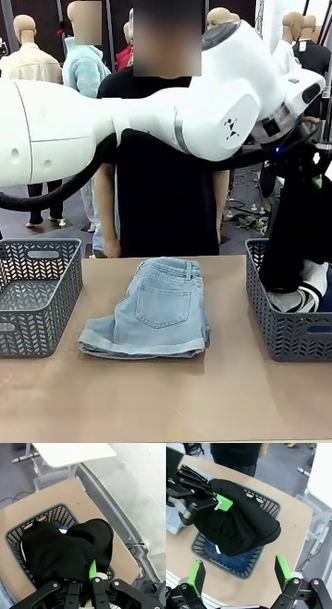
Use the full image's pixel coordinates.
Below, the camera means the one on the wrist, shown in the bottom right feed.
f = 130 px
Compute the depth of the spot at <176, 579> in camera coordinates. I need it in m.
0.578
Please compute the straight-line distance between the basket at <270, 505> and the spot at <176, 579>. I need it in m.
0.629
What's the z-distance of the basket at <270, 505> from the camera? I need it in m.
0.495
